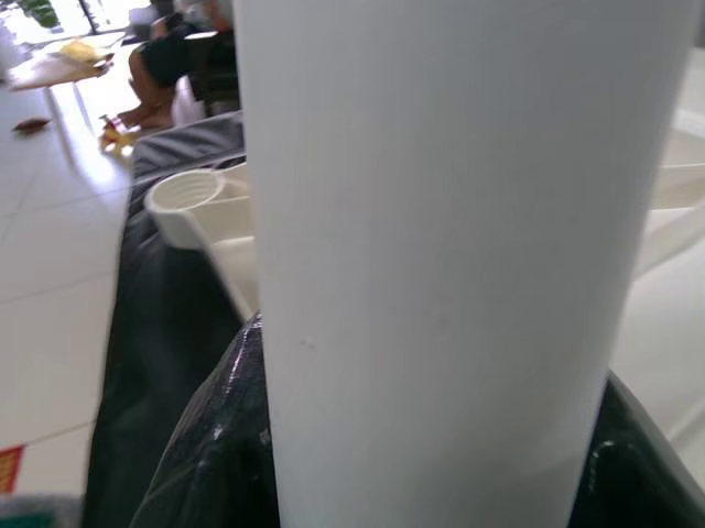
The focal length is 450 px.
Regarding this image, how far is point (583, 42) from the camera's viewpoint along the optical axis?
4.8 cm

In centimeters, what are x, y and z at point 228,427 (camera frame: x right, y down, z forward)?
(-1.6, 2.3, 5.9)

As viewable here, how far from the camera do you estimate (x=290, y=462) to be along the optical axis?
0.061m

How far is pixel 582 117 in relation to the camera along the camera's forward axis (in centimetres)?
5.1

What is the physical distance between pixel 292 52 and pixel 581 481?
0.068 meters

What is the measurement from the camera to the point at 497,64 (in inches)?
1.91

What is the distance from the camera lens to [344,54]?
0.051 metres

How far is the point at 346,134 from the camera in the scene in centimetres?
5.4

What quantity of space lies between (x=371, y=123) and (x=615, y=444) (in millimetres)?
53

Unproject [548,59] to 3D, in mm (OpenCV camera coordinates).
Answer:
(21, -22, 48)

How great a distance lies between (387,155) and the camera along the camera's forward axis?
53mm

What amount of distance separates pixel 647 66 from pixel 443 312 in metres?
0.037

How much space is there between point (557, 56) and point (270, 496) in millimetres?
65

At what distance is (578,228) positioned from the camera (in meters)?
0.056

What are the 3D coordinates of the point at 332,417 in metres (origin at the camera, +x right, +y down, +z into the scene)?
(-0.003, 0.020, 0.057)

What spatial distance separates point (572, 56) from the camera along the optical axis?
0.048m

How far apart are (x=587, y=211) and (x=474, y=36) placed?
2.5 cm
